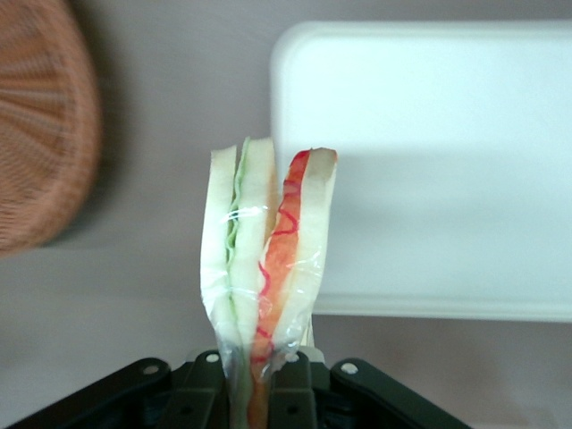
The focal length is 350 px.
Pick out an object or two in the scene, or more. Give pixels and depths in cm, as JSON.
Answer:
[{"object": "sandwich", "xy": [263, 259], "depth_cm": 12.0}]

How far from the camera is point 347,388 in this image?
0.332ft

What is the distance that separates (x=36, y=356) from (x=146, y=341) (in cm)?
14.1

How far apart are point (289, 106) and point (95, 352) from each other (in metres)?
0.361

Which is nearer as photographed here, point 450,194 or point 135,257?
point 450,194

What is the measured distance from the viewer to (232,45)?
0.288 meters

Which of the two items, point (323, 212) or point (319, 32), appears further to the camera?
point (319, 32)

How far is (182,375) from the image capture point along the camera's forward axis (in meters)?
0.113

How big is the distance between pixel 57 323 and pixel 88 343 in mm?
42

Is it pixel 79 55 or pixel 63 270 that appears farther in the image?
pixel 63 270

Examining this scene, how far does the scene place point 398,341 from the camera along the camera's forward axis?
1.261 feet

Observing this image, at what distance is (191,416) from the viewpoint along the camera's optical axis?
8.4 centimetres

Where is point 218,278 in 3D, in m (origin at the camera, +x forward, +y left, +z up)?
(0.120, 0.024, -0.021)

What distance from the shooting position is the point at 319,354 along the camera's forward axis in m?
0.132

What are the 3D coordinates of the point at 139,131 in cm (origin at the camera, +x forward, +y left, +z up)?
(31.4, 13.5, 7.9)

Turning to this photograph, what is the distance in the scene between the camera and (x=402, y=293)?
1.185 ft

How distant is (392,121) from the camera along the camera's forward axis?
30.2 centimetres

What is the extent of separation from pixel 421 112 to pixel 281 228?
0.761ft
